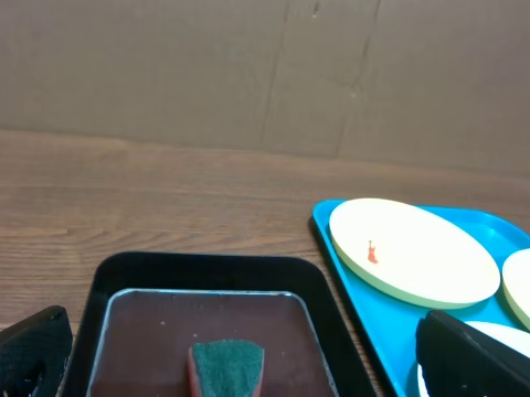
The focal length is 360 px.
In this shot, which object is closer to the gripper's fingertips, the turquoise tray near 388,315 or the sponge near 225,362?
=> sponge
To bring the dark tray near 260,296 to the turquoise tray near 388,315, should the robot move it toward the left or the right side of the image?
=> right
Would the fingertips overshoot the level of the dark tray near 260,296 were the gripper moved 280 mm forward along its axis?
=> yes
